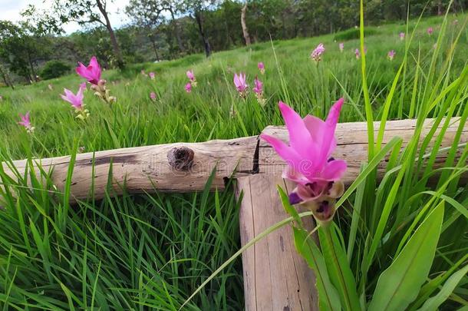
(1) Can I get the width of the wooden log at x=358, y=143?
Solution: Best guess: 5.2 inches.
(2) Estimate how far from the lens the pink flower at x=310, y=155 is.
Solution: Close to 16.4 inches.
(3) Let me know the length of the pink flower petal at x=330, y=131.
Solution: I'd guess 2.8 inches.
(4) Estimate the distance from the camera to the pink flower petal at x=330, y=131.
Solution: About 15.7 inches from the camera.
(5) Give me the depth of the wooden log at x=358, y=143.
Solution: I'd estimate 33.1 inches.
